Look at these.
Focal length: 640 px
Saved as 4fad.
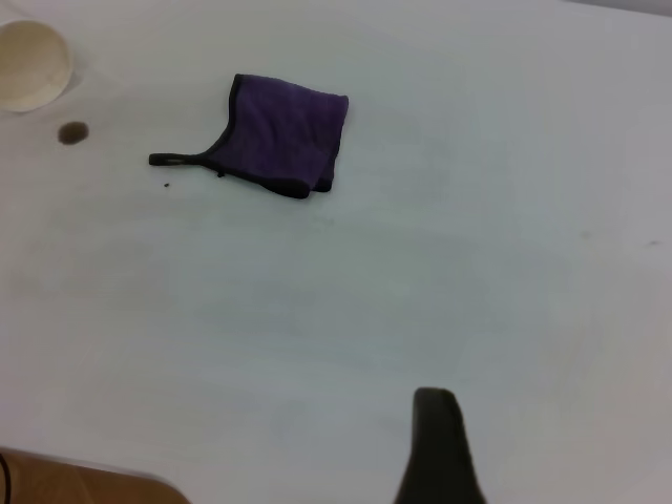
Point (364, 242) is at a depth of 54.6 centimeters.
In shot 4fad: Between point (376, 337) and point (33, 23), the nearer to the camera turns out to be point (376, 337).
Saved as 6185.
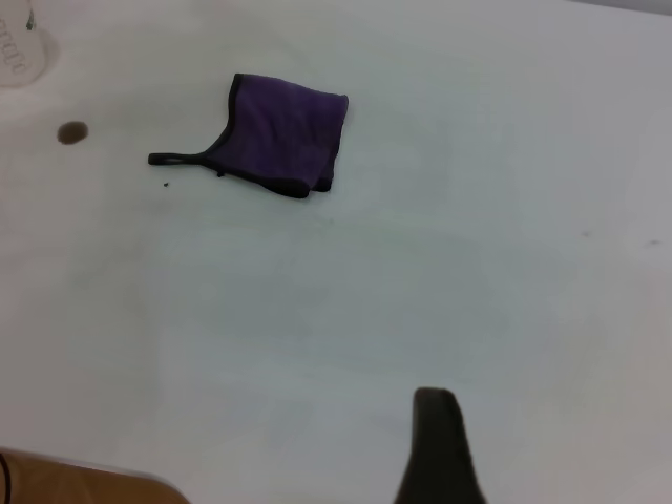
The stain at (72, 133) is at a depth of 59.6 centimeters.
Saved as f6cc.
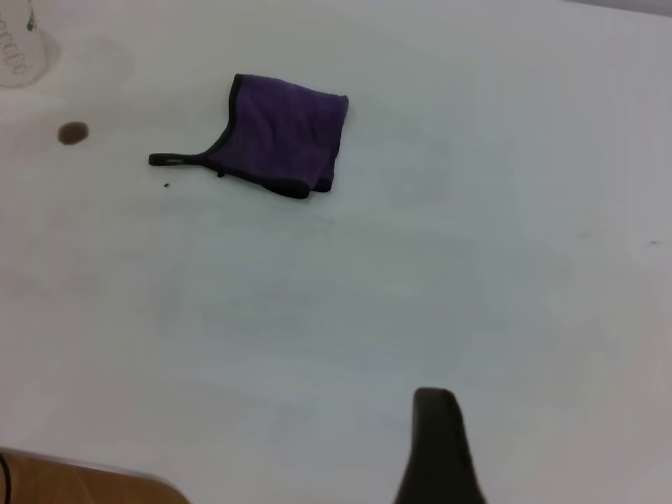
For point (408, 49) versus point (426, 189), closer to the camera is point (426, 189).
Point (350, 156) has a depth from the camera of 59.3 centimeters.
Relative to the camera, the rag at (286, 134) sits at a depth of 59.4 centimeters.
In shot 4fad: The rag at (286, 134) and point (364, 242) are 13.2 centimeters apart.
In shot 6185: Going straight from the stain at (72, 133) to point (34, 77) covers 8.2 centimeters.
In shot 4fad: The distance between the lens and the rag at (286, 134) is 59.4 centimeters.
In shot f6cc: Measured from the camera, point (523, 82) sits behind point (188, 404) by 17.7 centimeters.
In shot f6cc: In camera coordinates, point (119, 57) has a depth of 64.8 centimeters.
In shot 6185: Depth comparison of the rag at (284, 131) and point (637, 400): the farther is the rag at (284, 131).
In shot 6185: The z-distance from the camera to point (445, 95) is 63.4 centimeters.
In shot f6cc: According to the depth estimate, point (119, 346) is 49.2 centimeters from the camera.
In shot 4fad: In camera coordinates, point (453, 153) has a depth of 59.8 centimeters.
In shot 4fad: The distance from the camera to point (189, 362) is 48.6 centimeters.
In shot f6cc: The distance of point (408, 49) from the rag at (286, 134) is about 17.6 centimeters.
